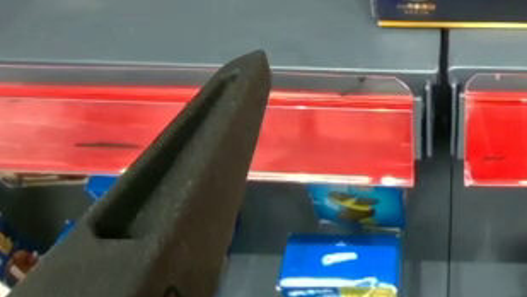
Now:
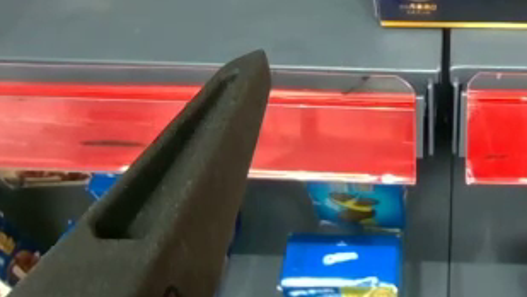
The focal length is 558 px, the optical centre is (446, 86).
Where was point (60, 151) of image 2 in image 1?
[55, 152]
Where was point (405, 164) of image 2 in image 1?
[403, 166]
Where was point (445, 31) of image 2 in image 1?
[444, 31]
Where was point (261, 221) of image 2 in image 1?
[260, 220]
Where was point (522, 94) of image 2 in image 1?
[522, 96]
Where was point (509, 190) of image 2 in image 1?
[508, 191]
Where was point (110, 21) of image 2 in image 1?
[104, 21]
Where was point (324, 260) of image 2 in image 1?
[323, 260]
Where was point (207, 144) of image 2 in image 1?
on the gripper
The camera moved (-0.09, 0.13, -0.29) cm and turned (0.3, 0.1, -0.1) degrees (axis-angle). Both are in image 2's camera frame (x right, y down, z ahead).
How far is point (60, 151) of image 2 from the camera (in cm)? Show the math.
Match in image 1: (55, 152)
Lens distortion: small
Corrected for the turn = (55, 152) rotated by (-0.3, -0.1, 0.1) degrees = (53, 154)
Disparity in x = 53 - 60 = -7 px, too small to triangulate
Depth: about 22.8 cm
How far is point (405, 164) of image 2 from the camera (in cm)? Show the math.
Match in image 1: (403, 166)
Lens distortion: small
Corrected for the turn = (403, 166) rotated by (-0.3, -0.1, 0.1) degrees = (402, 169)
Disparity in y = 169 - 164 = 5 px, too small to triangulate
Depth: about 22.7 cm
